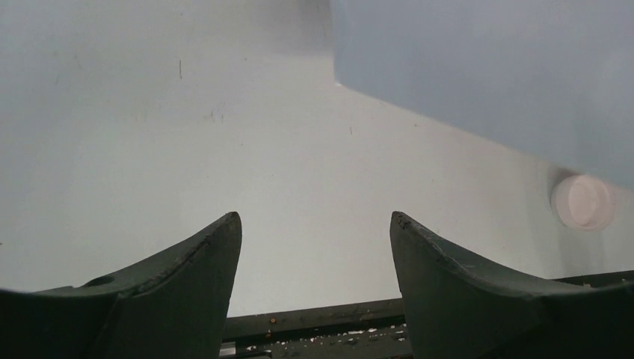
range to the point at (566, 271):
0.521m.
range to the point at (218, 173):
0.408m.
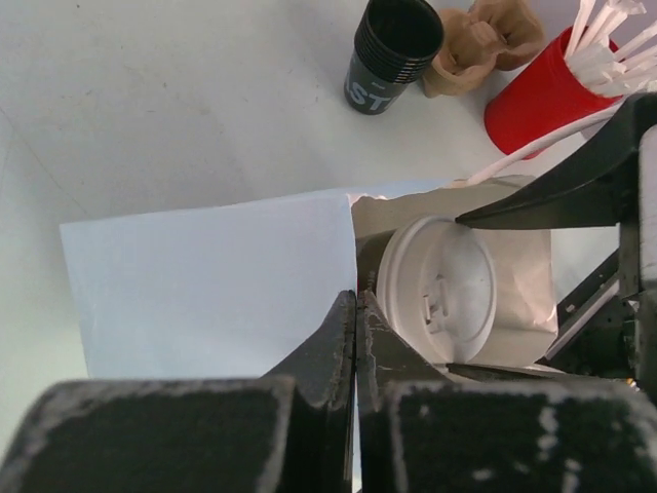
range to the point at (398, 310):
0.216m.
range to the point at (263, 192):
0.507m.
